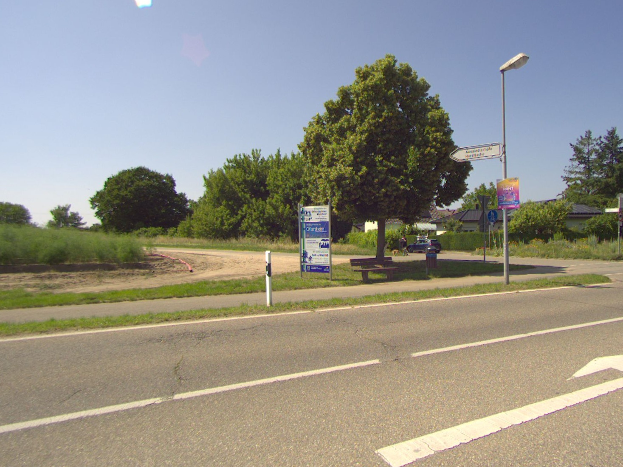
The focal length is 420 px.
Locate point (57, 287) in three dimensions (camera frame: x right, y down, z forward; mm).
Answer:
(-8001, 1623, 13401)

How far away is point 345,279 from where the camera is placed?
48.2 feet

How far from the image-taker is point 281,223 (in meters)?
50.7

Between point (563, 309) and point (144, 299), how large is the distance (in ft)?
31.0

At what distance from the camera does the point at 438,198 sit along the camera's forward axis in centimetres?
2133

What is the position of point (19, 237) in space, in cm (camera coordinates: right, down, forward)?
(-1149, 16, 1678)

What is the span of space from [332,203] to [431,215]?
59018 millimetres

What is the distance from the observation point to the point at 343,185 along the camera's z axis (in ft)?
54.8

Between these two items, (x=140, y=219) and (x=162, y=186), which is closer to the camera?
(x=140, y=219)

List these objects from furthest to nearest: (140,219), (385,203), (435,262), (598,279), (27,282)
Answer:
(140,219)
(435,262)
(385,203)
(27,282)
(598,279)

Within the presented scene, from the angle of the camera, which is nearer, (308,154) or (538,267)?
(538,267)

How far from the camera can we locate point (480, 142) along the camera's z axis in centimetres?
1255

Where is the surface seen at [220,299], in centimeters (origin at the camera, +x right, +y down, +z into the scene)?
(-226, 158, 1047)

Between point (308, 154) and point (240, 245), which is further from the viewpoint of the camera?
point (240, 245)

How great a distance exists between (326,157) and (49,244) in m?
11.8

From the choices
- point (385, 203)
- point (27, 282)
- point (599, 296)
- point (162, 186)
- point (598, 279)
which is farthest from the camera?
point (162, 186)

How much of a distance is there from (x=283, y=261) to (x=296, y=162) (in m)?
31.9

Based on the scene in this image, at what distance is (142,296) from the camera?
37.3 feet

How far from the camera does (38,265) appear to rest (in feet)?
54.9

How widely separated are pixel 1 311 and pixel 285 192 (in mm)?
43662

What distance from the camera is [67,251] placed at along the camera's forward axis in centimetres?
1737

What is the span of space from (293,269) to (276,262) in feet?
13.0

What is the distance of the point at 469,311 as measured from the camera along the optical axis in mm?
7582
